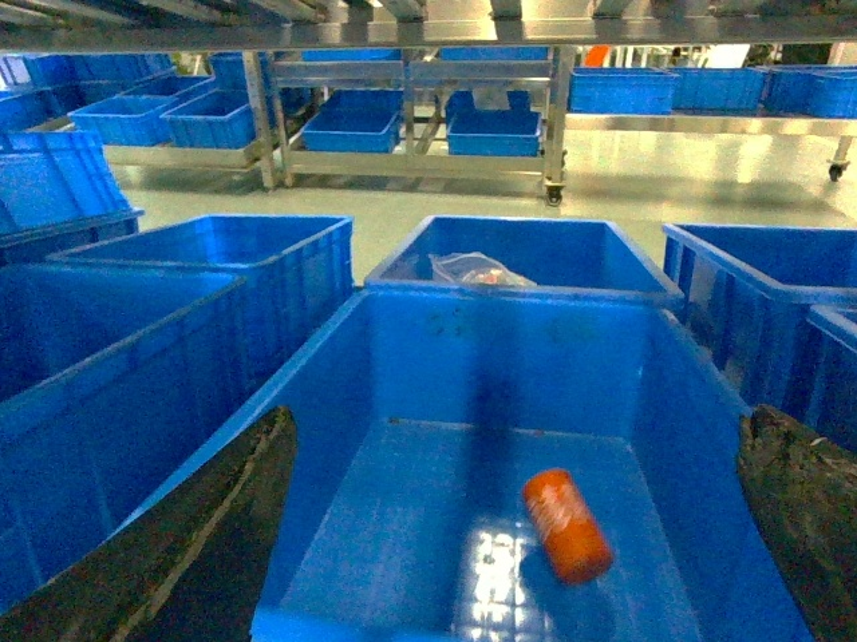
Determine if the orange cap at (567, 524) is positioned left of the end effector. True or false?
False.
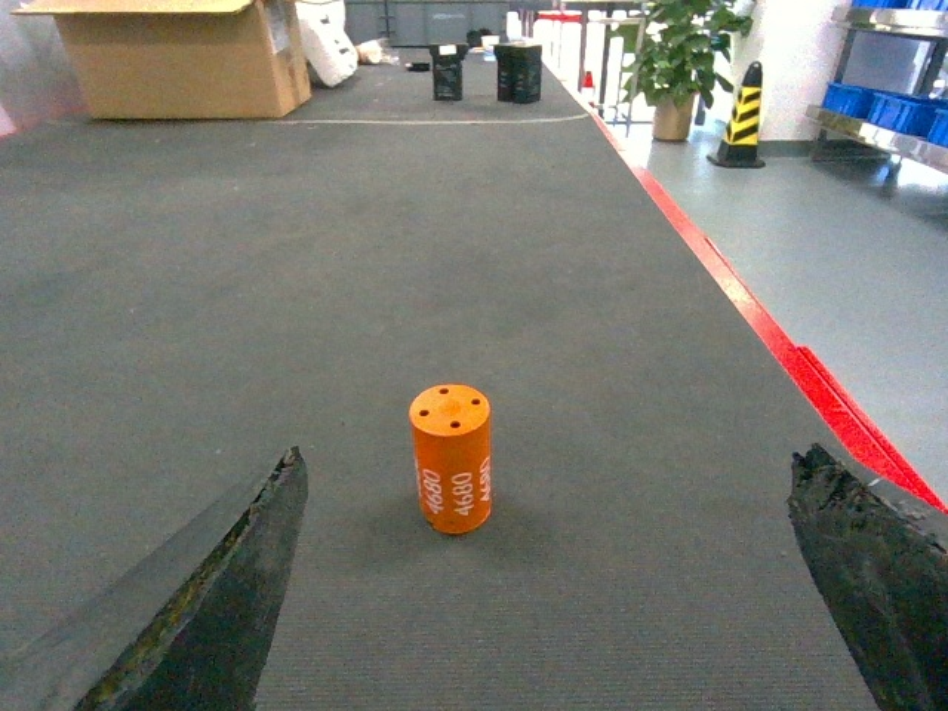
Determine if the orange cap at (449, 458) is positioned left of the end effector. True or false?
True.
